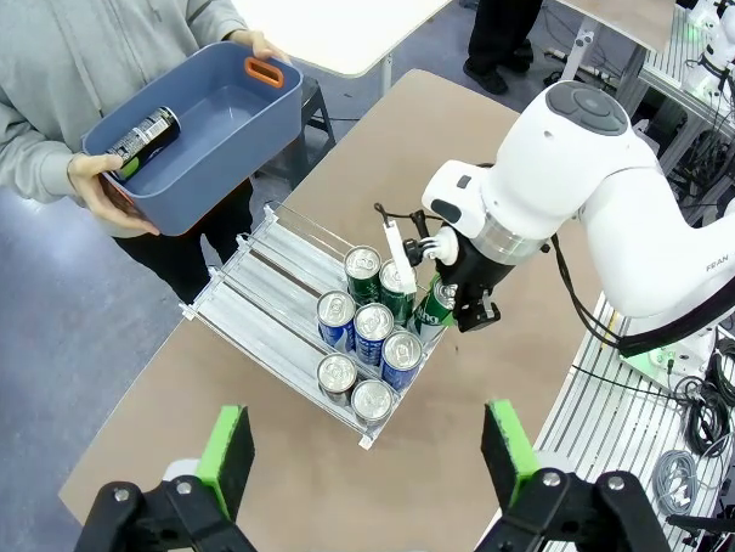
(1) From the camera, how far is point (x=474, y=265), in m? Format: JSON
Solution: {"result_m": 0.434}
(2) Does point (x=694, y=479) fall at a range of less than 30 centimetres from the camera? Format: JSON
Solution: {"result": false}
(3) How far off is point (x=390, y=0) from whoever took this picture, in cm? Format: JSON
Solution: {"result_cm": 114.2}
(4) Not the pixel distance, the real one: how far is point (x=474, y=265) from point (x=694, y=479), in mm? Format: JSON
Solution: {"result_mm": 762}
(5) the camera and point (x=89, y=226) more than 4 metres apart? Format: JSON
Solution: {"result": false}
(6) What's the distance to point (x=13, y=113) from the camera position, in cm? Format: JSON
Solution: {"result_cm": 44.8}
